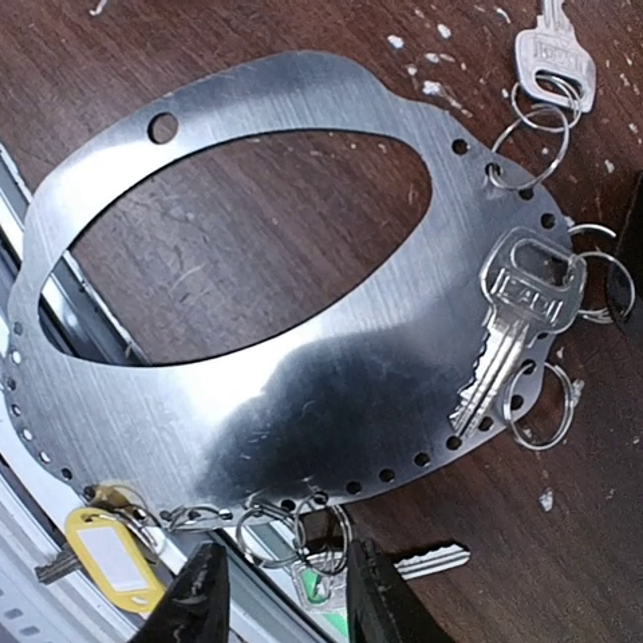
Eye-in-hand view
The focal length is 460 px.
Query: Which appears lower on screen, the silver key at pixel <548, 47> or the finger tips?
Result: The finger tips
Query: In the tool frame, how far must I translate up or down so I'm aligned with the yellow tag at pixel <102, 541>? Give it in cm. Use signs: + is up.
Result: -2.7
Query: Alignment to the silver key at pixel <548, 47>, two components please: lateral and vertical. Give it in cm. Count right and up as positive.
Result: (+6.7, +11.5)
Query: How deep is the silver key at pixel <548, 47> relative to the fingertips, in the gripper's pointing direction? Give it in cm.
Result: 4.5
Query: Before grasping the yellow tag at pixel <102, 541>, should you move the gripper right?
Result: Nope
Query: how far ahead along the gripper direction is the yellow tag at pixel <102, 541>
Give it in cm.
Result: 2.3
